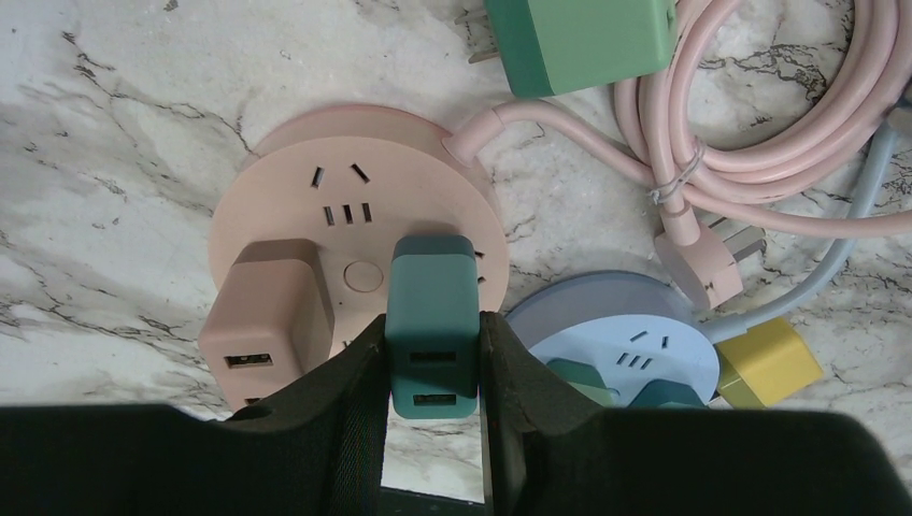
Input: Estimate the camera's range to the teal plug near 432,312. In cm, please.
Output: 12.6 centimetres.
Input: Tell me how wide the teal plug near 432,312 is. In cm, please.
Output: 2.5 centimetres.
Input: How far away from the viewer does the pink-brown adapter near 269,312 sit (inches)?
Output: 5.2 inches.
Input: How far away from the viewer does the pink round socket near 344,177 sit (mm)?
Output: 149 millimetres.
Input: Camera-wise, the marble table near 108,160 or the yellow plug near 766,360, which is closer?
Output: The marble table.
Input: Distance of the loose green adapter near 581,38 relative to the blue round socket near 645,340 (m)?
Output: 0.129 metres.
